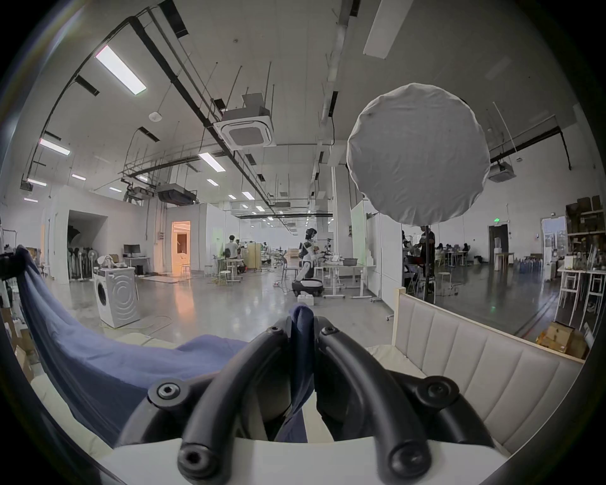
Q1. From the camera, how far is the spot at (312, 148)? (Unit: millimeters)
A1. 6295mm

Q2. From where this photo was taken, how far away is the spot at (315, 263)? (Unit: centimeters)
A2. 420.3cm

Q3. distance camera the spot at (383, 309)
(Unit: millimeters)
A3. 2818mm

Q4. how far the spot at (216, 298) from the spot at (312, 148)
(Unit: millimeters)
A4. 6049mm

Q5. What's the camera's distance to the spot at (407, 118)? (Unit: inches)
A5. 25.0in

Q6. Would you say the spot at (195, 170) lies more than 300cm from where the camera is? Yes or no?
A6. yes

